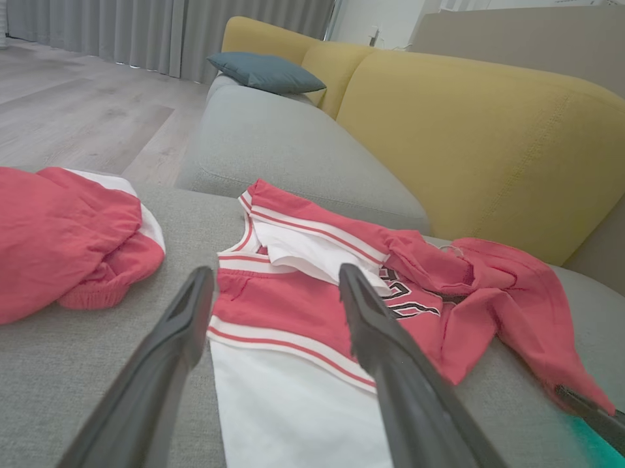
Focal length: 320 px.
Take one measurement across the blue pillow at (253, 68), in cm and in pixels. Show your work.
Physical size ≈ 64.8 cm
Endpoints: (207, 57), (325, 87)
Size in pixels = sqrt((325 - 207)^2 + (87 - 57)^2) = 122 px
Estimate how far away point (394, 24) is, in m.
1.80
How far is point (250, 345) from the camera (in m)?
0.23
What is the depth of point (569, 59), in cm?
81.4
